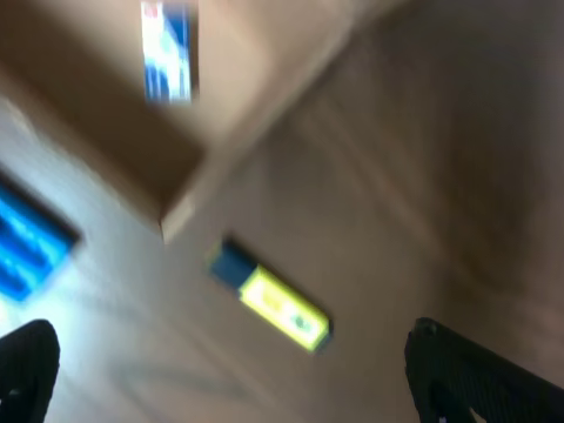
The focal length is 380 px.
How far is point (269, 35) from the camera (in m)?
0.24
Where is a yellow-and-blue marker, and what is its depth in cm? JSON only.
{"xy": [275, 307], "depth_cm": 29.4}
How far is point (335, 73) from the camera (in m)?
0.28
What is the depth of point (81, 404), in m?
0.29
